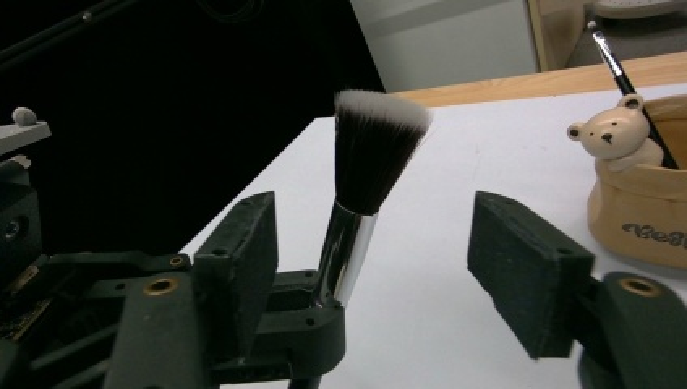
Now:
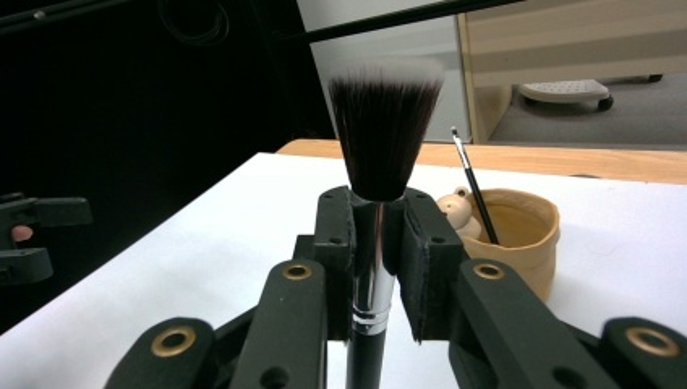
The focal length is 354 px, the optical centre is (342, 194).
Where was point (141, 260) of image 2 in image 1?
hidden
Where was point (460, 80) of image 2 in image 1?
[524, 9]
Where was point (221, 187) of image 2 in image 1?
[282, 159]
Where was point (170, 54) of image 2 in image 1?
[211, 36]
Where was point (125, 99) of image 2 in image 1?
[176, 89]
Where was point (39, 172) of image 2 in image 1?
[112, 170]
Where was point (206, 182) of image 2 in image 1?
[263, 161]
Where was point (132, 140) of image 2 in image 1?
[188, 128]
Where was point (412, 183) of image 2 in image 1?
[506, 122]
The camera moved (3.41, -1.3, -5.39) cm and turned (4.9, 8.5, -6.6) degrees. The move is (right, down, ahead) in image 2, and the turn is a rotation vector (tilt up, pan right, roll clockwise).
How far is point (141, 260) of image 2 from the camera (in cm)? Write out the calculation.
Match in image 1: hidden, so can't triangulate
Depth by eye ≈ 50.4 cm
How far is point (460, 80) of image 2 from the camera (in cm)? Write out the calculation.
Match in image 1: (524, 9)
Lens distortion: small
Without the rotation = (524, 9) rotated by (-4.9, -8.5, 6.6) degrees = (473, 73)
Parallax in x = 473 - 460 = 13 px
Pixels from centre = 473 - 342 = 131 px
Depth = (focal length × move right - pixels from centre × move ahead) / parallax = (354 × 3.41 - 131 × (-5.39)) / 13 = (1207.14 - (-706.09)) / 13 = 1913.23 / 13 = 147.2 cm
